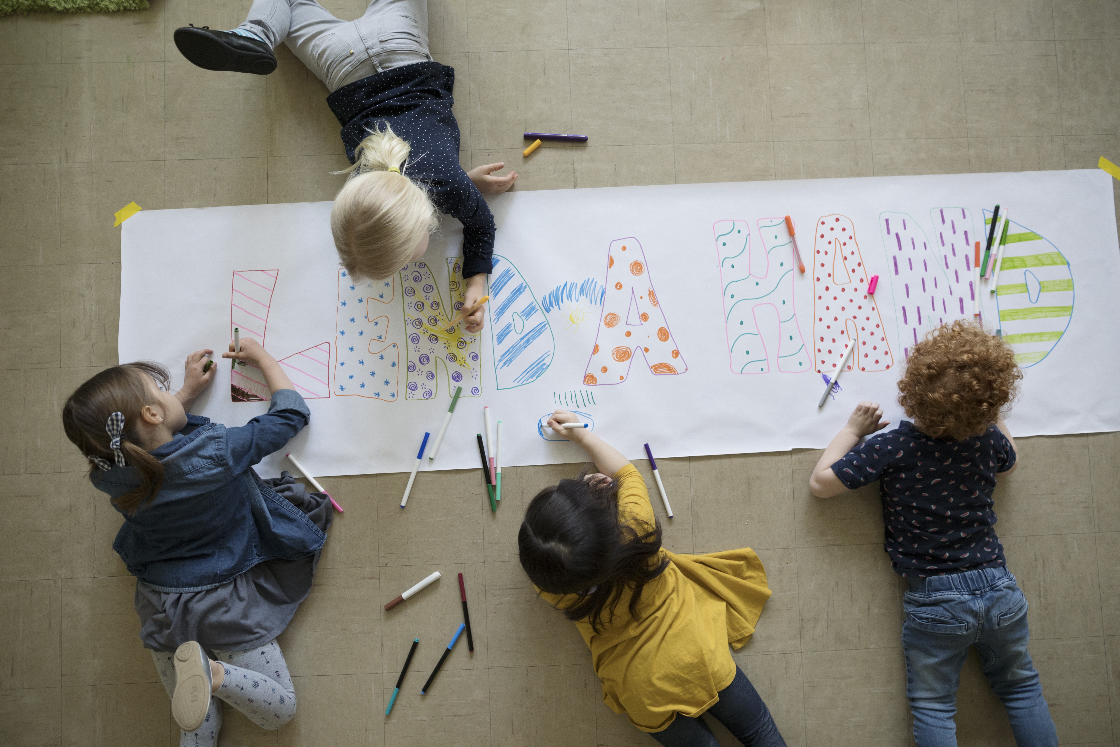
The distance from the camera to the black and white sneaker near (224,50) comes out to 132 cm.
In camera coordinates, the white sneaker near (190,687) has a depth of 126 cm.
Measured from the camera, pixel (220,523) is 137 cm away.
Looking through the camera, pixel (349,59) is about 142 cm away.
